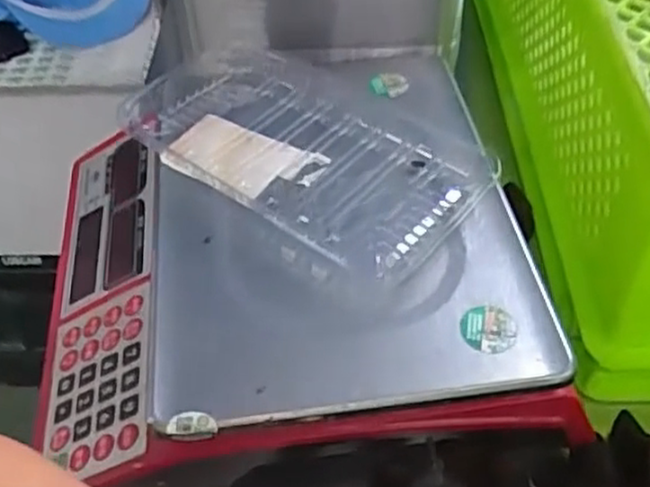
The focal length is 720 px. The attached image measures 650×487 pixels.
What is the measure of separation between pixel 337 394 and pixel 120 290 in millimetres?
168

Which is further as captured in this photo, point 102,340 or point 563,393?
point 102,340

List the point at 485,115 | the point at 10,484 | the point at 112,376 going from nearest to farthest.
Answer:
1. the point at 10,484
2. the point at 112,376
3. the point at 485,115

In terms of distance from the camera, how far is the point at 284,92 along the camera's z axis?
0.507 metres

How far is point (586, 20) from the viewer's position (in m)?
0.465

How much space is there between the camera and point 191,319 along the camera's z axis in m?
0.391

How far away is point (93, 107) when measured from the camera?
0.795m

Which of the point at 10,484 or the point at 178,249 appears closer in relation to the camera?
the point at 10,484

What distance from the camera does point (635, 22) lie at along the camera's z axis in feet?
1.476

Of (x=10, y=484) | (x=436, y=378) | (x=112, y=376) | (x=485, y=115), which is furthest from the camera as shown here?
(x=485, y=115)

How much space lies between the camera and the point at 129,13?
0.789m

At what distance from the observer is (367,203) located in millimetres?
440

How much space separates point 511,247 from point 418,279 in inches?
2.38

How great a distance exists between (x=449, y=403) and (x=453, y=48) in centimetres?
31.9

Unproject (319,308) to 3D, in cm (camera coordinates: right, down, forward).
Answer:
(-0.3, 3.6, 39.5)

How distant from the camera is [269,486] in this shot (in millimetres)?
452

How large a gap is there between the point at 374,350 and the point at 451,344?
4.1 centimetres

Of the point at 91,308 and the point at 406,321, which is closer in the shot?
the point at 406,321

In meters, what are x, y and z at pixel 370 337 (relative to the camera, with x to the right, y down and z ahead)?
(0.025, 0.050, 0.384)

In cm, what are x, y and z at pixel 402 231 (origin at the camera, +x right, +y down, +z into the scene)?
(4.5, -0.7, 42.0)

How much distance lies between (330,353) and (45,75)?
1.888 feet

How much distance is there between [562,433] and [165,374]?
21.9 cm

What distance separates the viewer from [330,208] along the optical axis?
44.1cm
